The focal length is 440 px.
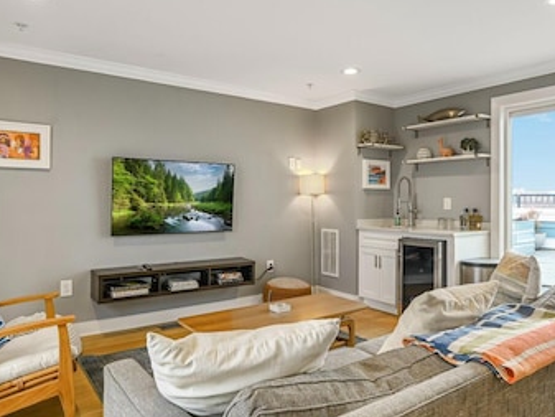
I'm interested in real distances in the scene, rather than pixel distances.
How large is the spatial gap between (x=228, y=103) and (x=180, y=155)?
0.78 meters

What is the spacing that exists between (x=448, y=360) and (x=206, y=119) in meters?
3.56

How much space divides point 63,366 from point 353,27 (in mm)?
2707

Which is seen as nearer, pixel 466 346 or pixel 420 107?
pixel 466 346

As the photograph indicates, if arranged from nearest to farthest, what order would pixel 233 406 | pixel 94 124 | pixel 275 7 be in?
pixel 233 406
pixel 275 7
pixel 94 124

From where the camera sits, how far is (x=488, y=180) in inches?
170

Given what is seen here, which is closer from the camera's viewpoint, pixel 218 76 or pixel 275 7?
pixel 275 7

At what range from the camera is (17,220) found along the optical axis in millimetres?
3523

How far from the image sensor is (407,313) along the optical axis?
1854 mm

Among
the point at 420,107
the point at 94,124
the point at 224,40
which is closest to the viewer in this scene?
the point at 224,40

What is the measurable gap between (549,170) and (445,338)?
10.5 feet

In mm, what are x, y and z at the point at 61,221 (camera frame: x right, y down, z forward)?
(-1794, 102, 3713)

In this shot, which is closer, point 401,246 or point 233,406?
point 233,406

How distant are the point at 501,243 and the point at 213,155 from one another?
294 centimetres

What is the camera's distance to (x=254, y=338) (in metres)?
1.29

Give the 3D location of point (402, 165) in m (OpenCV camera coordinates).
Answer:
(1.48, -0.51, 5.14)

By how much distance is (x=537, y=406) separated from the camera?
1.53 metres

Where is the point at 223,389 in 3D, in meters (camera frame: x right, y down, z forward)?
(-0.14, 0.48, 1.20)

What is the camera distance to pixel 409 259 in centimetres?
436

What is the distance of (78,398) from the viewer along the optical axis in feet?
9.07

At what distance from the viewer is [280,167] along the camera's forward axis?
5.00 m

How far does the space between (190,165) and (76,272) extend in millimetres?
1370

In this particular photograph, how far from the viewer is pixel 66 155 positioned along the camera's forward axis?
146 inches
